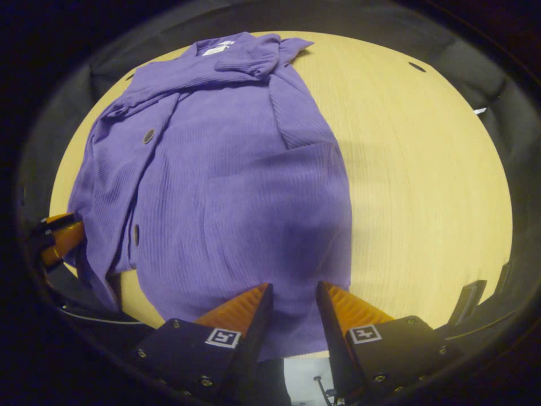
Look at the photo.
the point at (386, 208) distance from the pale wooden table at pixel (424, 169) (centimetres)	8.2
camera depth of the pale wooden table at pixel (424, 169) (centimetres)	14.5
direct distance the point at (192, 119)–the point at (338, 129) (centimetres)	16.1
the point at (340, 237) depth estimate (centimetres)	13.1
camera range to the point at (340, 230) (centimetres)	13.1
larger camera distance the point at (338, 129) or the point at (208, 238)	point at (338, 129)
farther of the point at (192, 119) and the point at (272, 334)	point at (192, 119)
